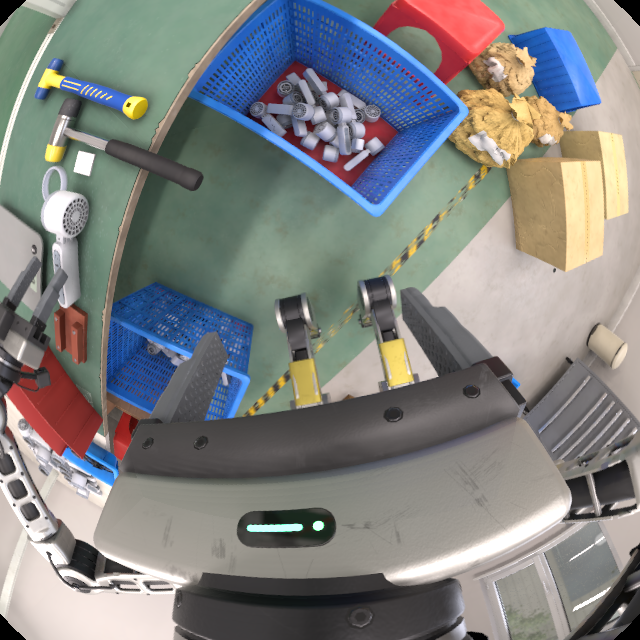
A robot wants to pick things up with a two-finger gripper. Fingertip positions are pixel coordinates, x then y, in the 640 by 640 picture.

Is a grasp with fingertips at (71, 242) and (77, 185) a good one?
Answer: Yes

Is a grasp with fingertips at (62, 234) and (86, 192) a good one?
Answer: No

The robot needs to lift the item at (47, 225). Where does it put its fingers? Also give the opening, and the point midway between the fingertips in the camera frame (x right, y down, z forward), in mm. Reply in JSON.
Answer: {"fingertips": [[71, 240], [74, 187]], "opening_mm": 76, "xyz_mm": [-333, -142, 219]}

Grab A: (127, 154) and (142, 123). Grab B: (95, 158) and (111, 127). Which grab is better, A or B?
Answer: B

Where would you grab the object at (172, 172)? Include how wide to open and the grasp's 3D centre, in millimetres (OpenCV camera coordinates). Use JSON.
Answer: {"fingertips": [[113, 163], [125, 132]], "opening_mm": 43, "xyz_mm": [-255, -218, 212]}

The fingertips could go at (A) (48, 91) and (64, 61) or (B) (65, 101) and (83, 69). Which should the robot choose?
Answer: B

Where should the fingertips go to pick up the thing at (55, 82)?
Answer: [[68, 100], [82, 71]]

